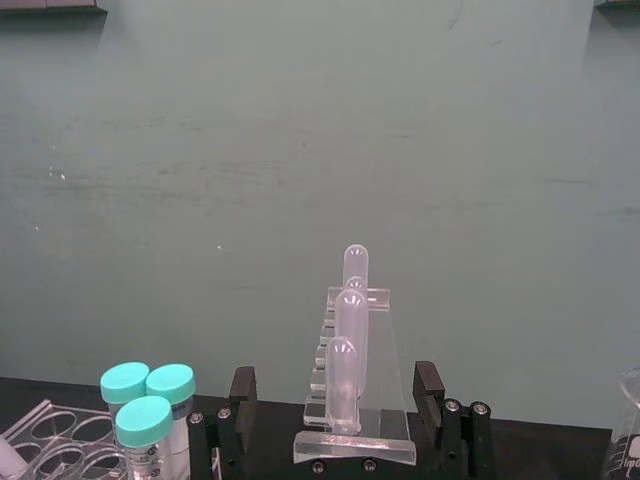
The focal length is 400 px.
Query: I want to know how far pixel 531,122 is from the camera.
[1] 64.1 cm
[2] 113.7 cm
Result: 1
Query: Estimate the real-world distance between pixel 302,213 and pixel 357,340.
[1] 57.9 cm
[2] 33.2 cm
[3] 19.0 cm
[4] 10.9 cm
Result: 1
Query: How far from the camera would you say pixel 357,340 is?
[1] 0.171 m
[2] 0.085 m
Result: 1
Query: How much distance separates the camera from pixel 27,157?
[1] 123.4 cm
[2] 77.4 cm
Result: 2
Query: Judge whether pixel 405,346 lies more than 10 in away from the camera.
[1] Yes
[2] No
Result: 1
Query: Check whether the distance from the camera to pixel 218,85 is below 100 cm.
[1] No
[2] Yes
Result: 2
